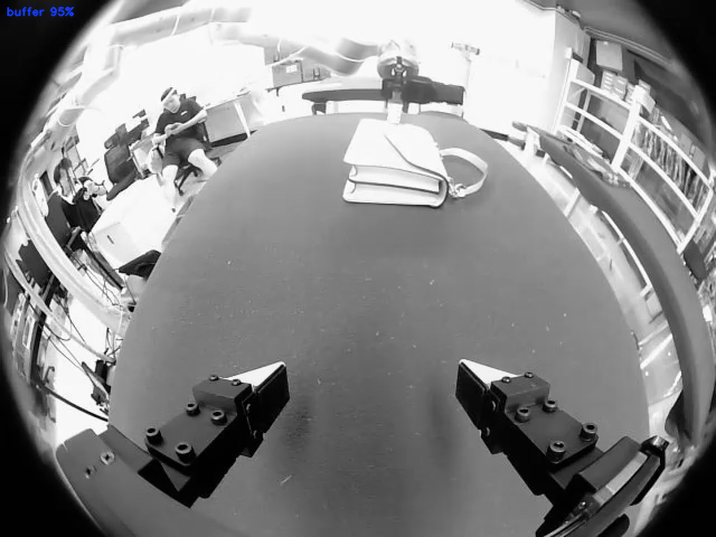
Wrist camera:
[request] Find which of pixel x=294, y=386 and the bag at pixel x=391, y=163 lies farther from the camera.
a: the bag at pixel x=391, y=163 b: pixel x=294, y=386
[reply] a
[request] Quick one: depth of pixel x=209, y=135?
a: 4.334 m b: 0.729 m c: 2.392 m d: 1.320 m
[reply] c
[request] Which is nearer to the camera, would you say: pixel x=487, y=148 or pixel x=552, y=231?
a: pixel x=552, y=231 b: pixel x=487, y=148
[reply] a
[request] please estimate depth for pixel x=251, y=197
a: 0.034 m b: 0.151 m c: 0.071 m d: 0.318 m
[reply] d
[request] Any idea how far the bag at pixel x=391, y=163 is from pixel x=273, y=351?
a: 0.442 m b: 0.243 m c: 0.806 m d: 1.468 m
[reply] b
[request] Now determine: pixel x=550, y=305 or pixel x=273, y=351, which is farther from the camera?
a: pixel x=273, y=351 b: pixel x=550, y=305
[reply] b
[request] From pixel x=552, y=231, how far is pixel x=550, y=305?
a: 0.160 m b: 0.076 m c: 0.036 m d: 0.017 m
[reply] a
